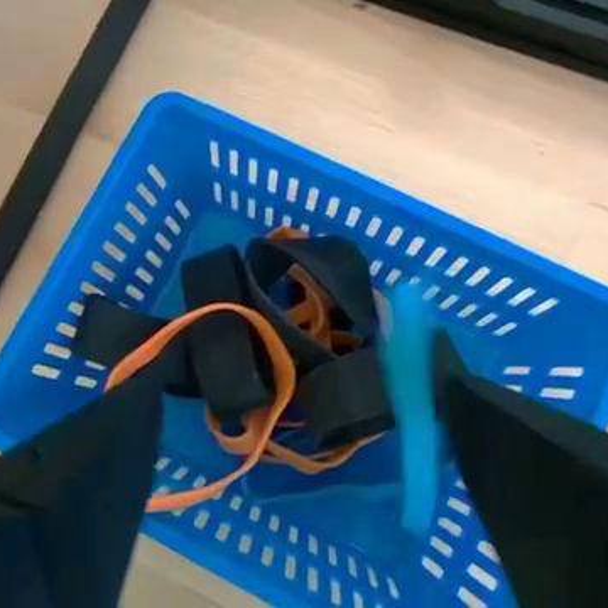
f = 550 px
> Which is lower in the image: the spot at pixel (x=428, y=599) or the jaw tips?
the spot at pixel (x=428, y=599)
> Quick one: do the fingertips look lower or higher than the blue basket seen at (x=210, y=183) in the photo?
lower
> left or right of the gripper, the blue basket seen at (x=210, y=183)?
left
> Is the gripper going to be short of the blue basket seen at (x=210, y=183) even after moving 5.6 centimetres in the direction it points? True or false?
true
